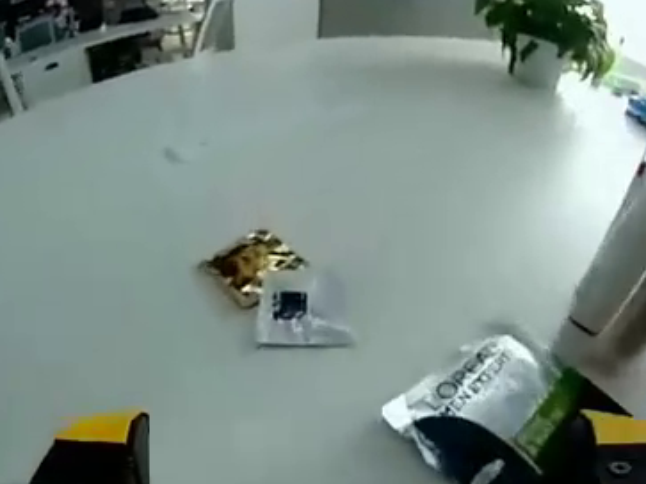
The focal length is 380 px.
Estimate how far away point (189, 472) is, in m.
0.156
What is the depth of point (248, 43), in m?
2.388
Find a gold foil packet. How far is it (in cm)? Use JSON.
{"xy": [260, 253], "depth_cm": 28.3}
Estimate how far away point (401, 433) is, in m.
0.183
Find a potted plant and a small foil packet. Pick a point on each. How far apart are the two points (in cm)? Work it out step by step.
Potted plant: at (552, 27), depth: about 69.4 cm
Small foil packet: at (303, 301), depth: about 25.1 cm
Gap in the image plane: about 75.4 cm
Depth gap = 69.4 - 25.1 = 44.3 cm
Total distance = sqrt(gap in the image plane^2 + depth gap^2) = sqrt(75.4^2 + 44.3^2) = 87.5 cm
